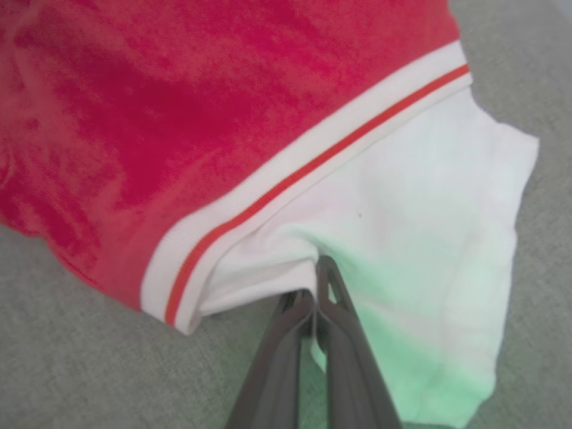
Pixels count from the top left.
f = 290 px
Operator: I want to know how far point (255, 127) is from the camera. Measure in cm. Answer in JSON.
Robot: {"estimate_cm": 12.3}
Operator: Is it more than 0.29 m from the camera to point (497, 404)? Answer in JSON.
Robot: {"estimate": false}
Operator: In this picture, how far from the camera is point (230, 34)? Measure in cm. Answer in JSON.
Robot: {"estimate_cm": 12.3}
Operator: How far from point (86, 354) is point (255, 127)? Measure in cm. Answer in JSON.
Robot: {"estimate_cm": 11.1}
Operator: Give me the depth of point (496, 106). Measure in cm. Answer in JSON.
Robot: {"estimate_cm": 16.5}
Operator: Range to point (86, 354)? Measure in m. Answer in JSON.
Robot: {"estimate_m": 0.116}
